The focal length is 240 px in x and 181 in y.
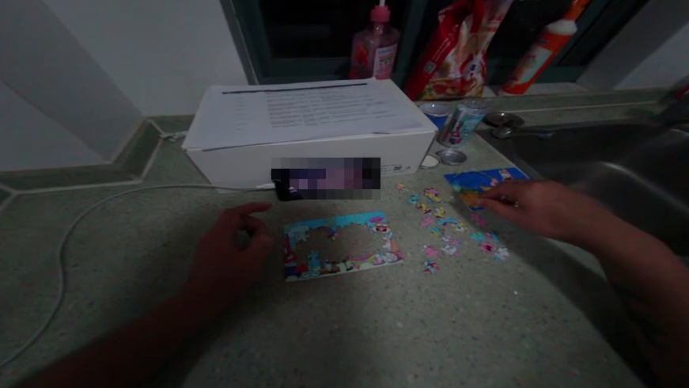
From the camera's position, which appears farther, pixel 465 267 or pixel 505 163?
pixel 505 163

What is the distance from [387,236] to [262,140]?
0.244 m

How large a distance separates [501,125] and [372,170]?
13.87 inches

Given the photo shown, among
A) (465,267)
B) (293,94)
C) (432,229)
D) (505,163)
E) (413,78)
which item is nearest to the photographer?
(465,267)

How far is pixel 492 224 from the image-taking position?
37.0cm

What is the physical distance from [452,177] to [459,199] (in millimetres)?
64

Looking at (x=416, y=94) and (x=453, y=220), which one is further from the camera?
(x=416, y=94)

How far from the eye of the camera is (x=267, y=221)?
1.204ft

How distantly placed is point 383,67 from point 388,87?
8.8 centimetres

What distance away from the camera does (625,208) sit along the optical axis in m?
0.669

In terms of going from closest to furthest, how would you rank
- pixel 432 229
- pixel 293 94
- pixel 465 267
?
1. pixel 465 267
2. pixel 432 229
3. pixel 293 94

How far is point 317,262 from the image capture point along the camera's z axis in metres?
0.327

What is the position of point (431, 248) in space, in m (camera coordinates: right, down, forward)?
(0.120, 0.098, 0.342)

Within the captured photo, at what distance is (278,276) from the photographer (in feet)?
1.023

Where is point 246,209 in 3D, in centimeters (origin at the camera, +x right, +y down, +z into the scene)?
(-11.8, 2.4, 29.8)

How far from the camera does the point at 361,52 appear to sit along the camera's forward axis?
444mm

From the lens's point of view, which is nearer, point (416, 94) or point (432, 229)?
point (432, 229)

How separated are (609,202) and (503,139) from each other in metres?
0.461

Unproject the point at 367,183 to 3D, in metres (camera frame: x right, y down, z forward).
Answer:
(0.037, -0.024, 0.398)

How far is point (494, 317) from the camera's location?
28.4cm

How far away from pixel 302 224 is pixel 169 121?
1.417 ft

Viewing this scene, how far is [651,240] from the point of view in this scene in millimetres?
217

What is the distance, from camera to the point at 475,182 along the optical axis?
435 millimetres
